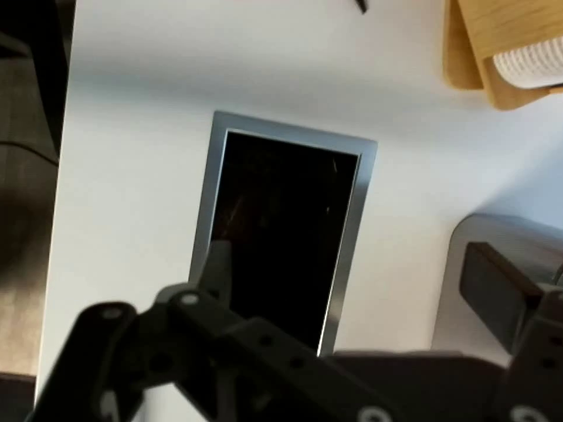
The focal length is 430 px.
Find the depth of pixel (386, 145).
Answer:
50.2 cm
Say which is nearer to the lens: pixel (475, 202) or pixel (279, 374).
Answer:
pixel (279, 374)
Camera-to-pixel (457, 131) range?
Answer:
51.3 cm
